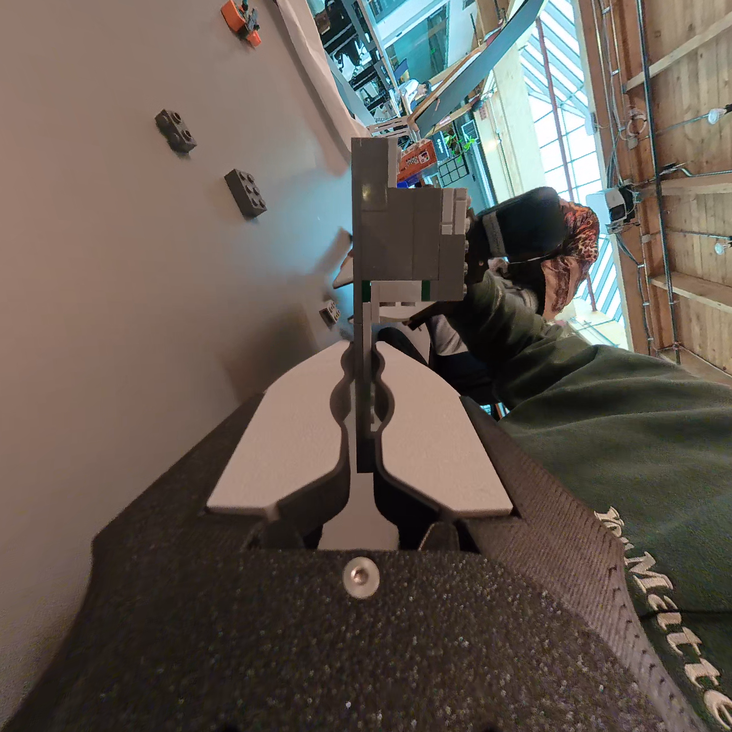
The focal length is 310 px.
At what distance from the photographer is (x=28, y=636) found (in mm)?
72

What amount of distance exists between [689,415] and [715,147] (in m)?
4.906

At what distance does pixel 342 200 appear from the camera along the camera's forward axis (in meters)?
0.408

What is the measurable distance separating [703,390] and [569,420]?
0.111 metres

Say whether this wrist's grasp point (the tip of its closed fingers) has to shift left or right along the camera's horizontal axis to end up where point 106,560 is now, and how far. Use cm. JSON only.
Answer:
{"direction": "left", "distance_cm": 4.4}

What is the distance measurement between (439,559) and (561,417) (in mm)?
349

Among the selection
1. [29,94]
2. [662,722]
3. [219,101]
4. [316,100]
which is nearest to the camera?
[662,722]

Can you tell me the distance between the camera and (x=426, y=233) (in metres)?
0.113

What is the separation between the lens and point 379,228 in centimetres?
11.3

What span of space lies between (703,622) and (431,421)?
0.214 metres

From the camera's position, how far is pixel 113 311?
111mm

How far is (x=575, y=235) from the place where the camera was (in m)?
1.139

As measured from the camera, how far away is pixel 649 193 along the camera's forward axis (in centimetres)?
397.8

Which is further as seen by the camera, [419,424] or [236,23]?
[236,23]

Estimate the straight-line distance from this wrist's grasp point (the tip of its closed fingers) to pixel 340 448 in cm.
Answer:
7.4

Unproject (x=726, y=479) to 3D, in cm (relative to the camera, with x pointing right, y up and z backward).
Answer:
(25.4, -8.0, -21.6)

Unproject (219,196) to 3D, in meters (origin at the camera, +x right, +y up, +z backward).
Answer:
(-0.088, 0.101, -0.183)

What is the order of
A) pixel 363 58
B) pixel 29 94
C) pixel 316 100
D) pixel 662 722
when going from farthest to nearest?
pixel 363 58 → pixel 316 100 → pixel 29 94 → pixel 662 722

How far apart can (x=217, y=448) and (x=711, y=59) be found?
517.7 centimetres

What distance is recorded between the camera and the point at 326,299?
0.273 metres

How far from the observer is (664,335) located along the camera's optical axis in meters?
4.739

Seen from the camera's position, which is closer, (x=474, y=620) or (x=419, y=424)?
(x=474, y=620)

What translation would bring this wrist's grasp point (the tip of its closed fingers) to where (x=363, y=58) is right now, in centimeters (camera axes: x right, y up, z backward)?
(-3.3, 363.0, -349.6)

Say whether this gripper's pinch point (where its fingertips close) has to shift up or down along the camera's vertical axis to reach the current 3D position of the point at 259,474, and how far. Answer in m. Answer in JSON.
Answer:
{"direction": "down", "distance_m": 0.034}

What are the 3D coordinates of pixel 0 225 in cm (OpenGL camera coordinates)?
(-10.7, 4.1, -9.0)

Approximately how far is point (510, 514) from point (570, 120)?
264.78 inches

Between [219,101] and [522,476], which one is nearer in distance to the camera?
[522,476]
